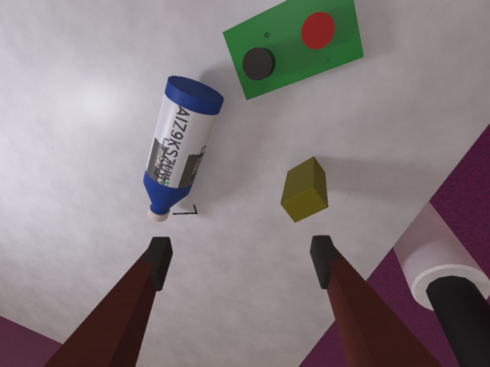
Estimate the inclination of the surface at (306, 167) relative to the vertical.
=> 0°
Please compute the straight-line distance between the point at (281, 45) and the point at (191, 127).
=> 12.7 cm
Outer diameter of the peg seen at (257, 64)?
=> 3.0 cm
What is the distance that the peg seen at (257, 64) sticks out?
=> 2.6 cm
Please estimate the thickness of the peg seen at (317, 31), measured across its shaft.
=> 3.1 cm
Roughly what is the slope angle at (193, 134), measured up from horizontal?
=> 39°
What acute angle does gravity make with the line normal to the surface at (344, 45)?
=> 0°
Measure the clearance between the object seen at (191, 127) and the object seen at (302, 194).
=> 10.7 cm
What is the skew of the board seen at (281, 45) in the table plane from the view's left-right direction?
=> 21°
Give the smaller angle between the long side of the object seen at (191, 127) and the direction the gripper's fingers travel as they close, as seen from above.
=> 66°
